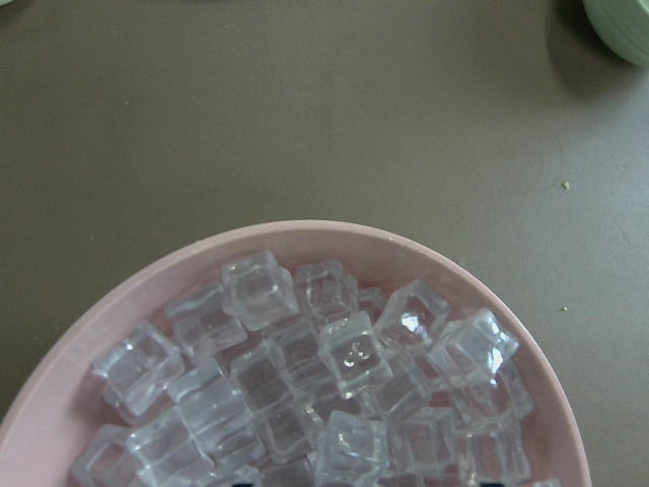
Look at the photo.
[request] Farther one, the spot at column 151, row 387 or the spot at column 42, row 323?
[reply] the spot at column 42, row 323
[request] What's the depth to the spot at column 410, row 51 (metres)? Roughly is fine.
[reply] 0.31 m
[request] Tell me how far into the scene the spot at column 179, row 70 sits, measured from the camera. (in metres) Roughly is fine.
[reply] 0.27 m
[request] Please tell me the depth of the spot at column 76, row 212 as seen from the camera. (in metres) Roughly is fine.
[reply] 0.24 m
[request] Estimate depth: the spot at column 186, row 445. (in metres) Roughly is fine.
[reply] 0.18 m
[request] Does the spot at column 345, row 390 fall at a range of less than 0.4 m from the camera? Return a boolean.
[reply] true
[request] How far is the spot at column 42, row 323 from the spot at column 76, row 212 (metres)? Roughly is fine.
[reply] 0.06 m
